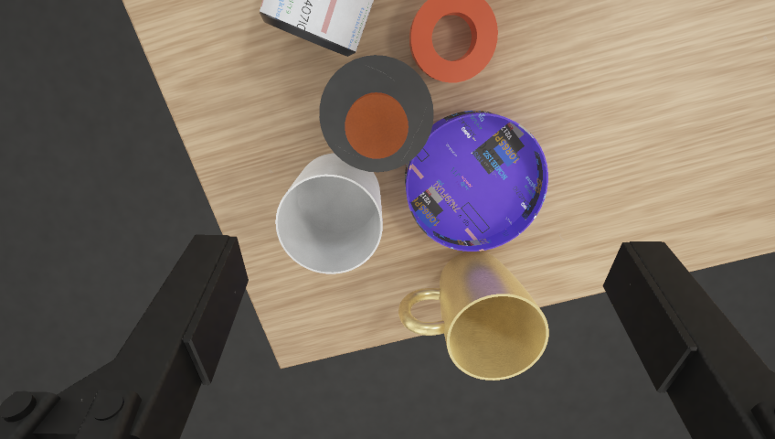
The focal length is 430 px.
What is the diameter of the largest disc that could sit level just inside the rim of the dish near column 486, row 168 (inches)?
About 4 in
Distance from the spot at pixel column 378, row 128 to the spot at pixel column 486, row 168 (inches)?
About 7 in
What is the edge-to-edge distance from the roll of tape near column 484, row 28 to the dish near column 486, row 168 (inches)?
About 1 in
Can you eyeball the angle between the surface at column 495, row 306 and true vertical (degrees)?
About 8 deg
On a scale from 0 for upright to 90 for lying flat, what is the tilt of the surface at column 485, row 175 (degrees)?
About 90 deg
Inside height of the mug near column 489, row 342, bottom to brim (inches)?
About 3 in
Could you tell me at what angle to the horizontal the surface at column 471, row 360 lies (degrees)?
About 88 deg
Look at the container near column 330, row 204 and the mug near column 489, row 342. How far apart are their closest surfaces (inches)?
About 2 in
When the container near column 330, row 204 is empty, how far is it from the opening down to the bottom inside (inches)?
About 3 in
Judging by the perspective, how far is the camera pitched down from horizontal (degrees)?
About 70 deg
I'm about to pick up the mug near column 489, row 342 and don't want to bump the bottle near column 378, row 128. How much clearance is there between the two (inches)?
About 4 in
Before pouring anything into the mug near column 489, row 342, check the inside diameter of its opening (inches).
About 3 in
